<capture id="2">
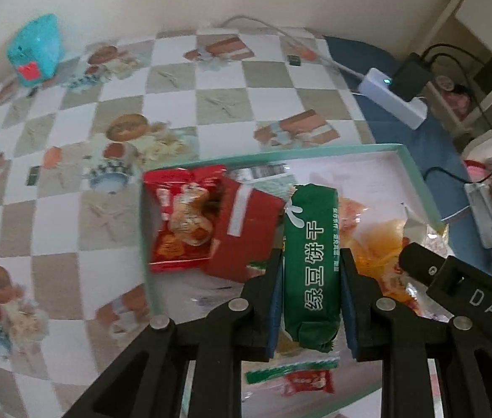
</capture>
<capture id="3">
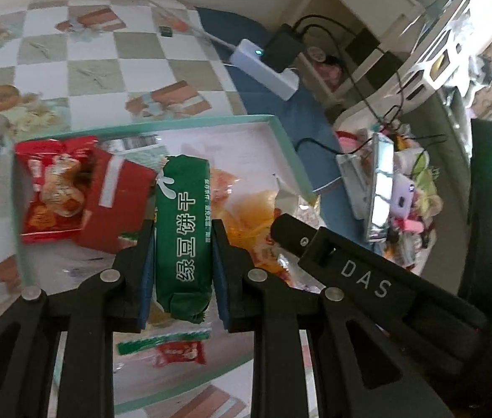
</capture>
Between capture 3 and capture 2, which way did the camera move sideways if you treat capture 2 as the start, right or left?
right
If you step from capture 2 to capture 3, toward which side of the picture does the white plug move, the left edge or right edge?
left edge
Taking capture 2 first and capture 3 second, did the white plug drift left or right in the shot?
left
